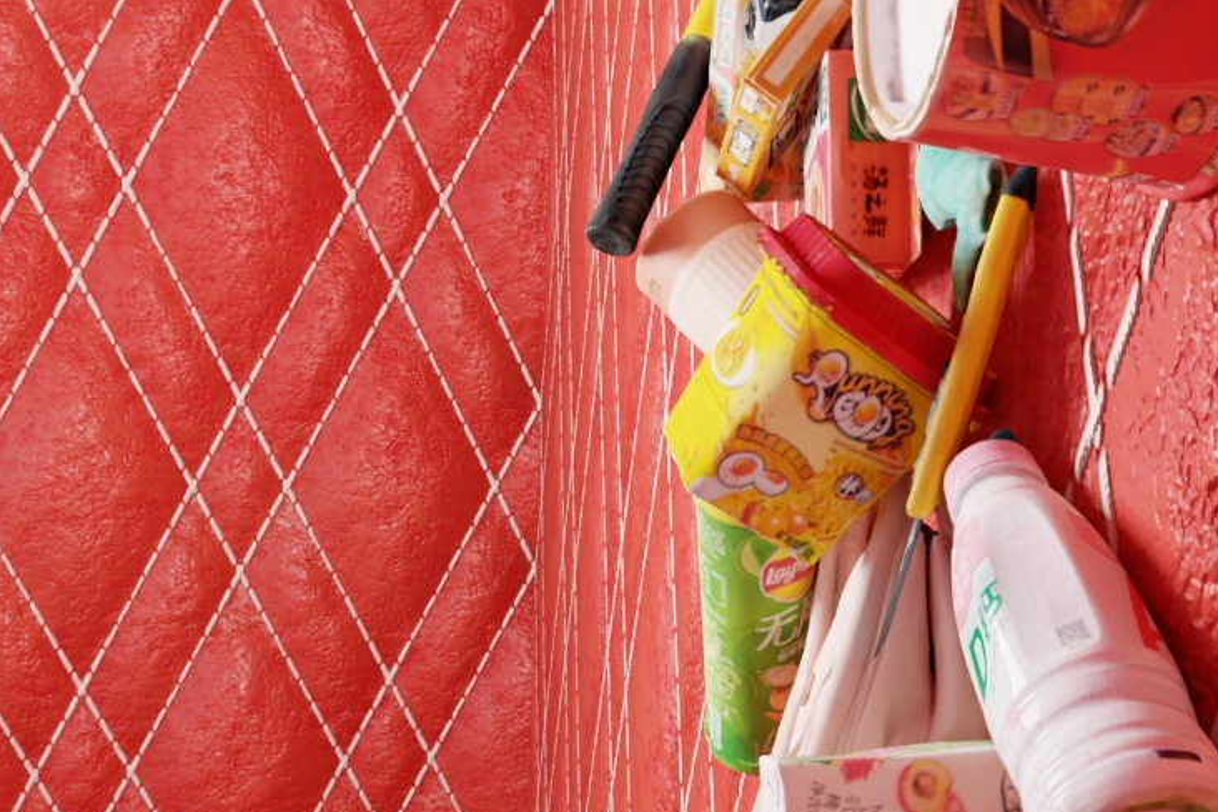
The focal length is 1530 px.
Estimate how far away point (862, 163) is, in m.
0.769
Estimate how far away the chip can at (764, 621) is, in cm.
88.8
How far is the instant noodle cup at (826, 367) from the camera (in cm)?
69.8
